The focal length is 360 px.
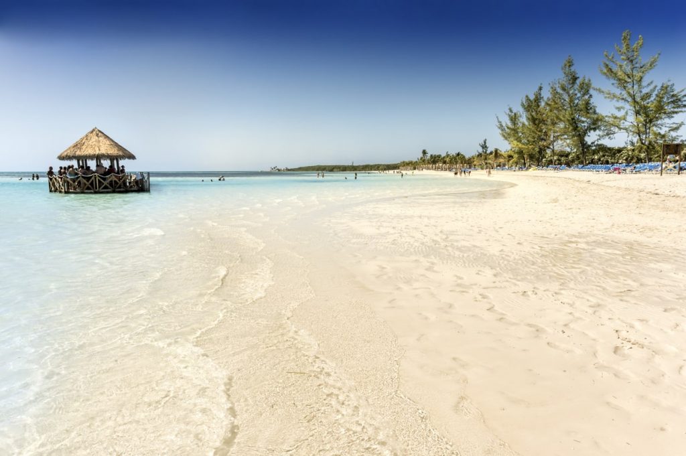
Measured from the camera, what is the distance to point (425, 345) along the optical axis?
3465 millimetres

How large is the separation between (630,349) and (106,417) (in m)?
4.30

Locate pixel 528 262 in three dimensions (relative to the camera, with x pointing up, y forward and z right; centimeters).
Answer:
(-60, 625, 325)

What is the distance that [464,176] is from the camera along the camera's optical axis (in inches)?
2532

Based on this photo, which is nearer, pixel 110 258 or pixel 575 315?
pixel 575 315

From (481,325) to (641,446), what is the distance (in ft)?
5.84

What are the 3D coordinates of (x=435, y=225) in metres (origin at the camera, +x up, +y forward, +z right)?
(0.08, 10.45, 2.72)

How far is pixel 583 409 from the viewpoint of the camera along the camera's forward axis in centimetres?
245

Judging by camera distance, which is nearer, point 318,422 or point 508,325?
point 318,422

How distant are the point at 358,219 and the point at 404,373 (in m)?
9.63

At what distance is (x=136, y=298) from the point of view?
16.3 feet

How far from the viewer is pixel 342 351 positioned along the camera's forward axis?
3395mm

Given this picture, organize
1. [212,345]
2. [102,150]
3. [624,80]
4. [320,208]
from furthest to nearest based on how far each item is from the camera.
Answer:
[624,80] → [102,150] → [320,208] → [212,345]

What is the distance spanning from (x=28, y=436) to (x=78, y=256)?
247 inches

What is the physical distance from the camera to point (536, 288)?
4.93 meters

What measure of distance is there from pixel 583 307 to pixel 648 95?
44.6 metres

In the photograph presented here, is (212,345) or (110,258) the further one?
(110,258)

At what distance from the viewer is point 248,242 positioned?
887cm

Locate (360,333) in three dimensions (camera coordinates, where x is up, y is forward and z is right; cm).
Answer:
(-111, 378, 18)

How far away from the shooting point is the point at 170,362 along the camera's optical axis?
10.7 ft

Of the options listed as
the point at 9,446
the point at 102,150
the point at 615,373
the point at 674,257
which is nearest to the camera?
the point at 9,446

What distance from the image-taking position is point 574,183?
2350 centimetres

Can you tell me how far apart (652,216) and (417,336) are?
10.4m
